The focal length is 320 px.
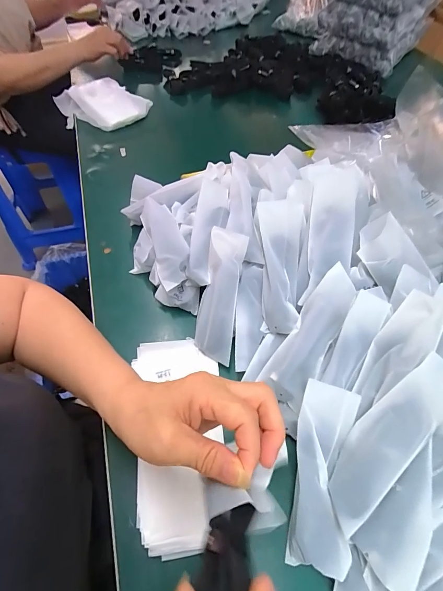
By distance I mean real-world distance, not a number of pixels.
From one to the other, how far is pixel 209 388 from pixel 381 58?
1006 mm

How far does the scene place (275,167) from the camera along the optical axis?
457 millimetres

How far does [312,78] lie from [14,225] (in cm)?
114.0

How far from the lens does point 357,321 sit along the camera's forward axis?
1.010 ft

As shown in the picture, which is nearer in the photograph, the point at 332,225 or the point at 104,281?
the point at 332,225

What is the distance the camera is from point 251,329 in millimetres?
371

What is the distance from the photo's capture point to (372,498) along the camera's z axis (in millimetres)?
251

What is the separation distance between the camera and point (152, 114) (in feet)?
2.352

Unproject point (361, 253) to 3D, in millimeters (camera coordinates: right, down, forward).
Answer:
(142, -42, 324)

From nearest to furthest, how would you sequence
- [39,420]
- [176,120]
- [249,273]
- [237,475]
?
1. [237,475]
2. [39,420]
3. [249,273]
4. [176,120]

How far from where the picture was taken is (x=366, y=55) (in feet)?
2.748

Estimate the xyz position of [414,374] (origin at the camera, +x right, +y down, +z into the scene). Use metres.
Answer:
(0.153, 0.062, 0.252)

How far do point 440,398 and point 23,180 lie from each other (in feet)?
5.442

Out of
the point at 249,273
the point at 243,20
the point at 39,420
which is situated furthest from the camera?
the point at 243,20

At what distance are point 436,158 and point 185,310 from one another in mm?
410

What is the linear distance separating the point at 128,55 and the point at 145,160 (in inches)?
13.78

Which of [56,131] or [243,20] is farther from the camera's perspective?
[243,20]

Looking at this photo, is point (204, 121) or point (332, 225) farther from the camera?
point (204, 121)

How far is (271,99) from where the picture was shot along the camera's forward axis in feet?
2.574

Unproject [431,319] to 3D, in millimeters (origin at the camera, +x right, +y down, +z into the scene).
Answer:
(166, 19, 253)

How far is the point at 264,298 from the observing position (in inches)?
14.77

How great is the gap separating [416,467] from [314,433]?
0.079m

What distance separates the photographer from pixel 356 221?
0.345 meters
